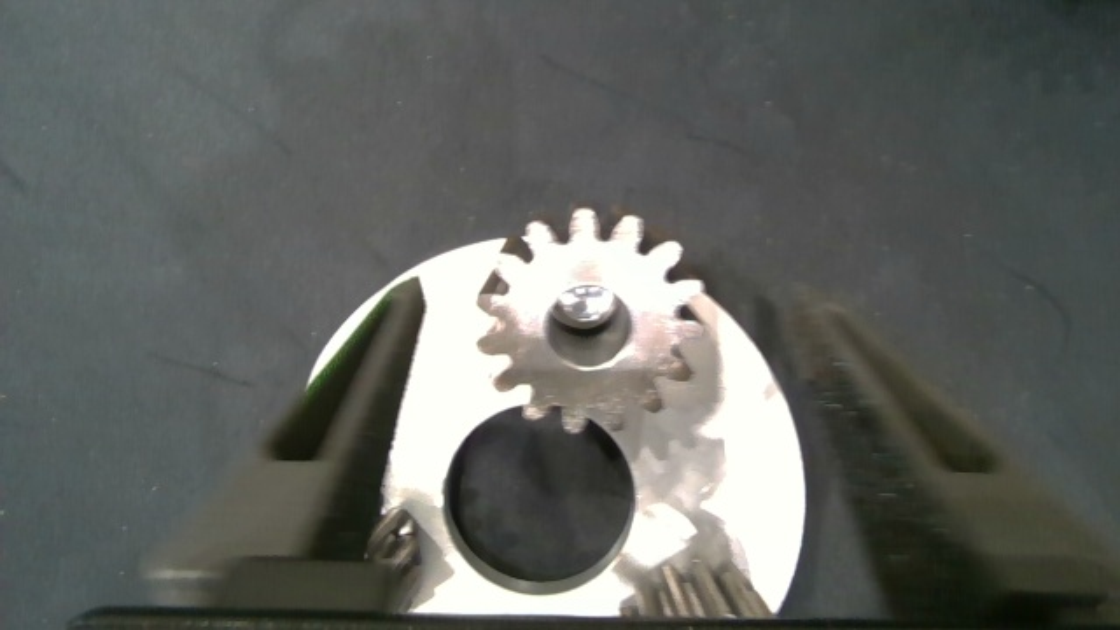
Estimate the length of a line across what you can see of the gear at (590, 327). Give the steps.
True size ≈ 4.0 cm
Endpoints: (590, 210), (590, 413)
Size in pixels = 413 − 210 = 203 px
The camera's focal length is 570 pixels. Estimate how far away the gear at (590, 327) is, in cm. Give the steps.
Depth = focal length × true size ÷ size in pixels = 570 × 4.0 ÷ 203 = 11.2 cm
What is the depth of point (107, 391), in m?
0.158
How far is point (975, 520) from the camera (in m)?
0.070
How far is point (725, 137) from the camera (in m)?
0.155
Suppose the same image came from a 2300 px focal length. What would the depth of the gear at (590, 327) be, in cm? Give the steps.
Depth = focal length × true size ÷ size in pixels = 2300 × 4.0 ÷ 203 = 45.3 cm
